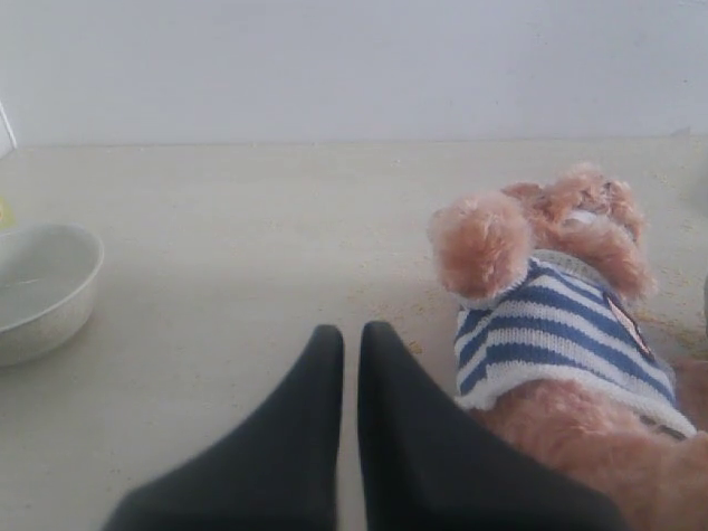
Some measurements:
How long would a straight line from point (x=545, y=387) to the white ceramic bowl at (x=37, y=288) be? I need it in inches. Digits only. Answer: 15.4
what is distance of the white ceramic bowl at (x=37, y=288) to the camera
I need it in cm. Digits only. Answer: 44.3
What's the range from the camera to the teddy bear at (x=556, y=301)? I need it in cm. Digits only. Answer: 26.4
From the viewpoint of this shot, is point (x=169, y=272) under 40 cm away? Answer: No
